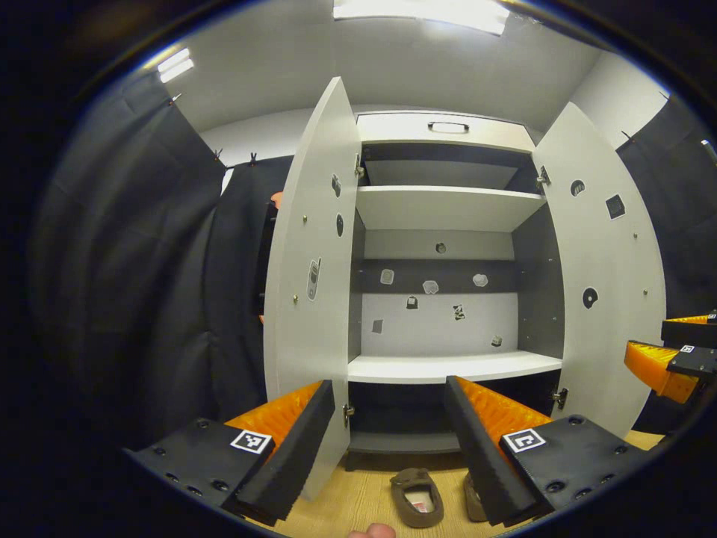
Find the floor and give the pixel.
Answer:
(361, 501)

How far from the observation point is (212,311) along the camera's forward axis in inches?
37.90

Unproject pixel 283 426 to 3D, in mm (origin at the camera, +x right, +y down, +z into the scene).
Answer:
(-39, 85, 88)

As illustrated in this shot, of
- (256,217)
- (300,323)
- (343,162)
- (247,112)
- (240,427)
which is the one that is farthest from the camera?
(247,112)

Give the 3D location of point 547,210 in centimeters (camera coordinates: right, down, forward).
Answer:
(47.6, -17.6, 45.3)

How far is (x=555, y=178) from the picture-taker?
0.374m

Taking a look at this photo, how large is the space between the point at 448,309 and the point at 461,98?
209.2 centimetres

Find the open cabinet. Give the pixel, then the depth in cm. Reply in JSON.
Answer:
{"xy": [447, 367], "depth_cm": 48.6}

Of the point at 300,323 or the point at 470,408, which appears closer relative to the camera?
the point at 470,408

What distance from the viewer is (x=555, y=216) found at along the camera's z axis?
1.317ft

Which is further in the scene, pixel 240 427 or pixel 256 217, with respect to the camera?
pixel 256 217

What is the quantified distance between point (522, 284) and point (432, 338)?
1.140 ft

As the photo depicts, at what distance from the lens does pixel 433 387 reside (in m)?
0.634

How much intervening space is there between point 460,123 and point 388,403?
1.023m

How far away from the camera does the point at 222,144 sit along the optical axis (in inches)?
65.06

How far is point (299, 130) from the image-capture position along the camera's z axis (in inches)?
61.15

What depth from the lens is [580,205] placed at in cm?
29.5

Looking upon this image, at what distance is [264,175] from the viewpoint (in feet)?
4.120

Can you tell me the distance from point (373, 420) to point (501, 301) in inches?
22.78
